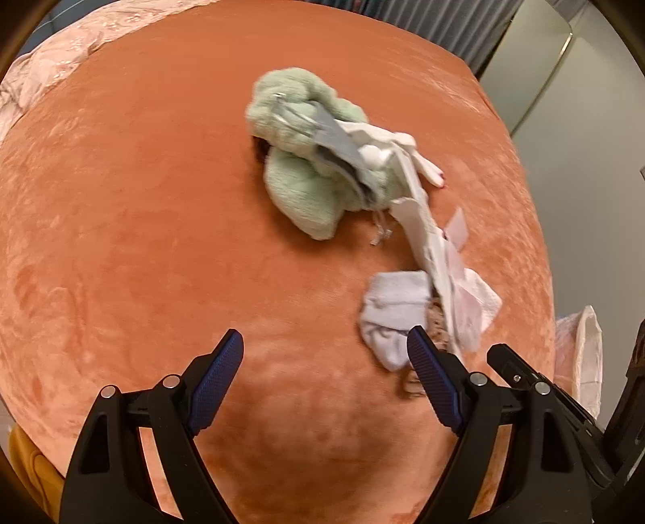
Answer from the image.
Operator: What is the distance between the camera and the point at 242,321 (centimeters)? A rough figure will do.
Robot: 17 cm.
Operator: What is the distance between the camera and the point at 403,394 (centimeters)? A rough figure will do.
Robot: 18 cm.
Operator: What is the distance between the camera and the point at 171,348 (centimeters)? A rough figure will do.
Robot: 15 cm.
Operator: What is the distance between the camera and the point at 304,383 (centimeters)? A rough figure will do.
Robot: 17 cm.
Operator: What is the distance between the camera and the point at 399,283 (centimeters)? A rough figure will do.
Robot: 17 cm.
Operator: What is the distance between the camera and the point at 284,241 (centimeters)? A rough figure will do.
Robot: 21 cm.
